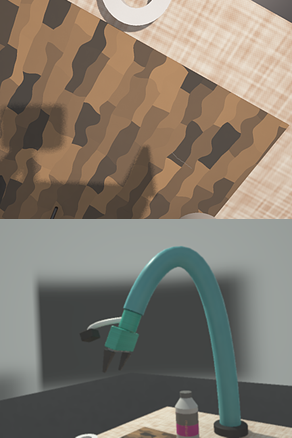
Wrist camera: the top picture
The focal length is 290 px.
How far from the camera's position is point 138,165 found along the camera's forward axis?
30.1 cm

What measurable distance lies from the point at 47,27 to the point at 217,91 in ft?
0.552

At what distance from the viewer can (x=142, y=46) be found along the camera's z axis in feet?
0.857

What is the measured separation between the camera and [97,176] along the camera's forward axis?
1.015 feet

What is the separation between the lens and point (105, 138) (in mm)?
294

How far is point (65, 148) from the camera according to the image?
301 millimetres

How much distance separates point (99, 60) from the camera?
0.879ft

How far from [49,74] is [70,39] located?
1.61 inches

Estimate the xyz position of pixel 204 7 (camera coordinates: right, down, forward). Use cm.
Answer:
(5.0, -8.8, 25.0)

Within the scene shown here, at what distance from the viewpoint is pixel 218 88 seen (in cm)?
26.9

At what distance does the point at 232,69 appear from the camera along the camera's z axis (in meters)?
0.266

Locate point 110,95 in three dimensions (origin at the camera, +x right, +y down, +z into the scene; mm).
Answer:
(-35, -14, 279)

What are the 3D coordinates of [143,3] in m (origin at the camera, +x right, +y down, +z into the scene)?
(-0.003, -0.093, 0.252)

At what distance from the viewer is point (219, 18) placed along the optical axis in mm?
252
